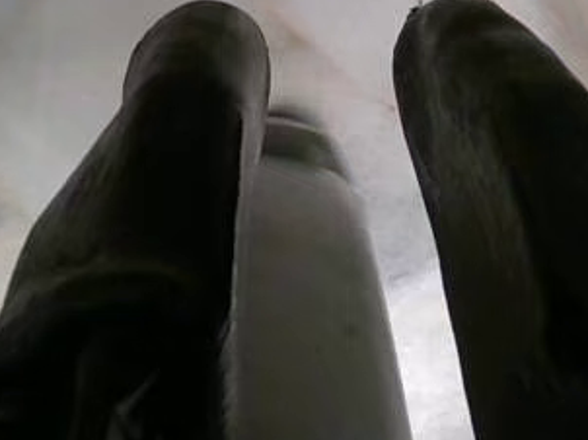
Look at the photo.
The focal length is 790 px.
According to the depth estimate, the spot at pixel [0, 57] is 609 mm from the camera.
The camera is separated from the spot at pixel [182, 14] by 106 mm.
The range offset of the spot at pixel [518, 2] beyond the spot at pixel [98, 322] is 521 mm.
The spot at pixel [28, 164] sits 626 mm from the camera.
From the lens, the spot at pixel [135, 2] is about 600 mm away.
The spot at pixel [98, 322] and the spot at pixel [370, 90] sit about 550 mm from each other.
